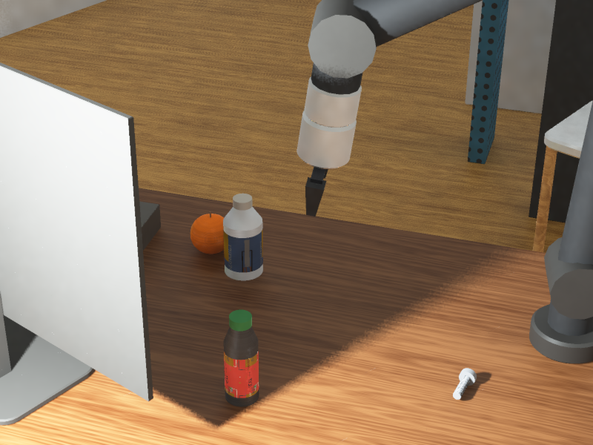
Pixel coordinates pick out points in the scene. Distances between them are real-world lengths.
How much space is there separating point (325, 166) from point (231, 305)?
13.16 inches

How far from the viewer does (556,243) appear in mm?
1653

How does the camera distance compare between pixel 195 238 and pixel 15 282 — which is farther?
pixel 195 238

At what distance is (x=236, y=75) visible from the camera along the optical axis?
4.331 meters

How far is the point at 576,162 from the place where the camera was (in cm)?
331.4

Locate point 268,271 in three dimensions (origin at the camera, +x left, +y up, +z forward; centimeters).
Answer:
(4.4, -7.8, 184.9)

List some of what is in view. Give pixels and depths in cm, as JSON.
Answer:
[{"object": "bolt", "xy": [465, 381], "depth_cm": 158.7}]

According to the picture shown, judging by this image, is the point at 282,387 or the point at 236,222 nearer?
the point at 282,387

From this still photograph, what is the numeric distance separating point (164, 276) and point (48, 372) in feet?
0.956

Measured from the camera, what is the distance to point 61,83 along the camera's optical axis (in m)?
4.255

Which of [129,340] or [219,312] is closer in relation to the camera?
[129,340]

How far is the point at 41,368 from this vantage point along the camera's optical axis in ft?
5.300

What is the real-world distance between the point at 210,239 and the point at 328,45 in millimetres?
521

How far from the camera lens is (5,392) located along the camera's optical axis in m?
1.569

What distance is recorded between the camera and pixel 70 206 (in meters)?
1.352

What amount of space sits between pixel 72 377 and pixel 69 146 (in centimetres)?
42.1

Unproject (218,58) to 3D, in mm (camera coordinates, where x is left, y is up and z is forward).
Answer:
(300, 627, 4463)

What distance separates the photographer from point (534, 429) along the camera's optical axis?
1.529m
